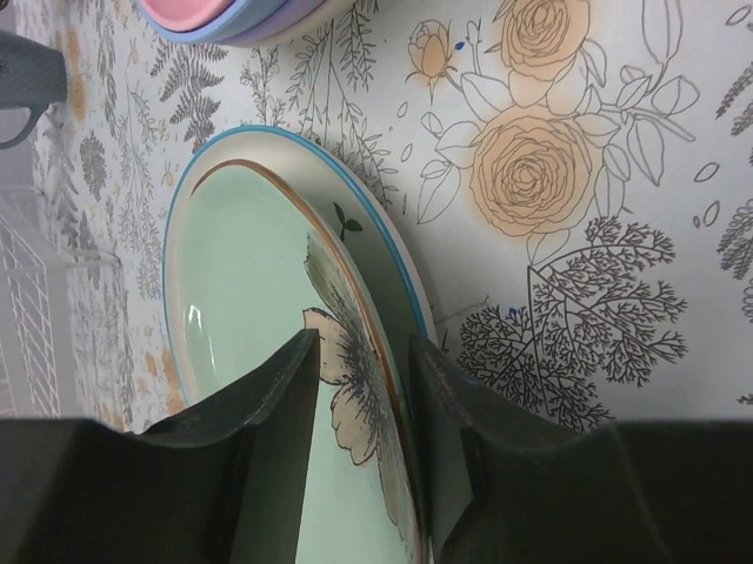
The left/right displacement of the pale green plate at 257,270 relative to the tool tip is 5 centimeters to the left.
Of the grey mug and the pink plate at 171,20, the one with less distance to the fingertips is the pink plate.
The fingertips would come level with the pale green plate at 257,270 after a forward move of 7 centimeters.
